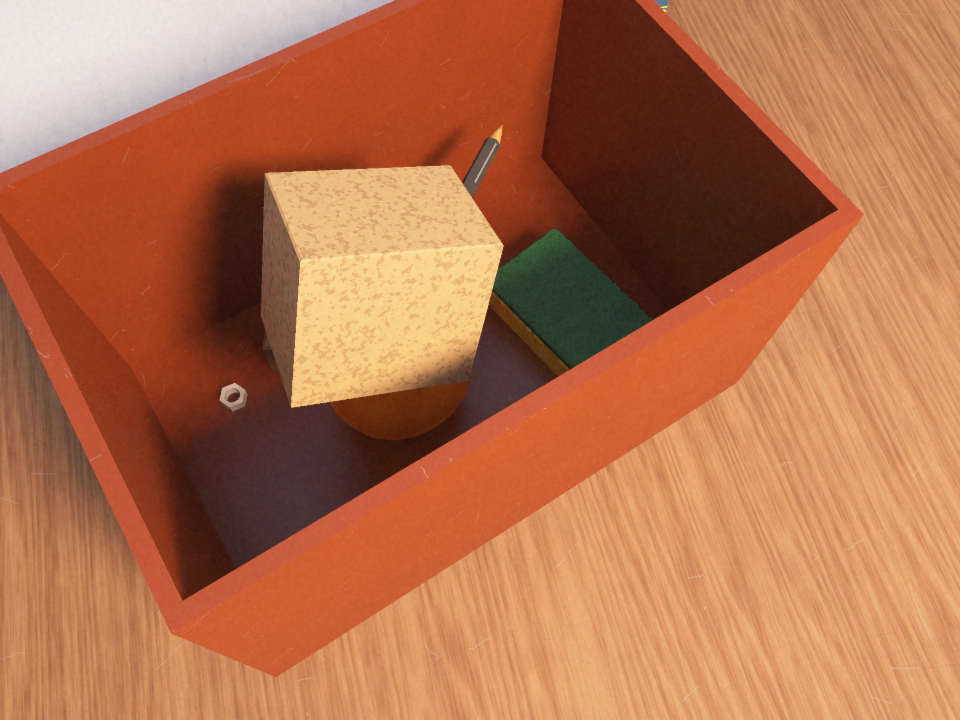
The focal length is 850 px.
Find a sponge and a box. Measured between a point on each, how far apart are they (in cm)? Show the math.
Sponge: at (562, 303), depth ≈ 48.1 cm
Box: at (373, 280), depth ≈ 32.1 cm
Difference in the image plane ≈ 8.7 cm
Depth difference = 48.1 - 32.1 = 16.0 cm
Total distance = √(difference in the image plane² + depth difference²) = √(8.7² + 16.0²) = 18.2 cm
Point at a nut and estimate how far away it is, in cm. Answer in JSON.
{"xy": [229, 391], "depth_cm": 47.9}
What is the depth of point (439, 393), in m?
0.421
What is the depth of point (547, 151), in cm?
54.5
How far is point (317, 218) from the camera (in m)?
0.323
